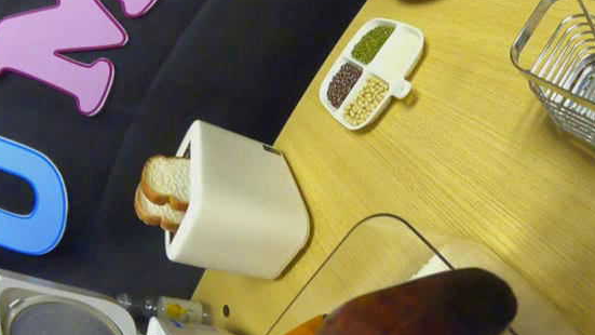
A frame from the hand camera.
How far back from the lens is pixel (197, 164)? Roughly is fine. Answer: Pixel (197, 164) is at a depth of 0.40m.
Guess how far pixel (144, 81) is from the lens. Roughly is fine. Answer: The depth at pixel (144, 81) is 0.58m.
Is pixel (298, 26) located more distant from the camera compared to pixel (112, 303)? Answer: Yep
